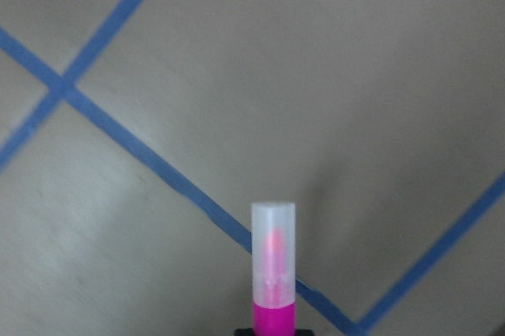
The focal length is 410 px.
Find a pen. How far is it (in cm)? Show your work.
Position in the image: (273, 245)
Opposite edges: (254, 309), (293, 309)
Span in the image = 293 - 254 = 39 px
Real span ≈ 1.5 cm
Distance from the camera = focal length × real span / span in the image = 410 × 1.5 / 39 = 15.8 cm
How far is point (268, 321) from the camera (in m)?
0.147
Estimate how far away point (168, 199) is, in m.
0.238
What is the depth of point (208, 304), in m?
0.249
